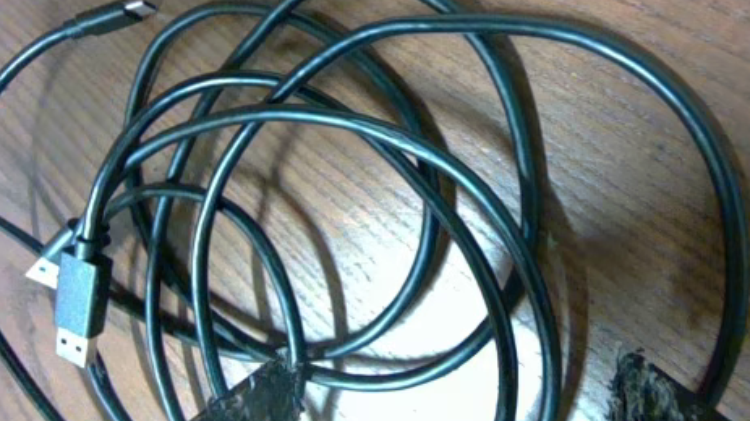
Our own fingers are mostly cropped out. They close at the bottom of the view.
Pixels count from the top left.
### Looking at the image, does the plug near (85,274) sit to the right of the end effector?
Nope

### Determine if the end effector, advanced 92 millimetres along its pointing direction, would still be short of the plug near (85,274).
Nope

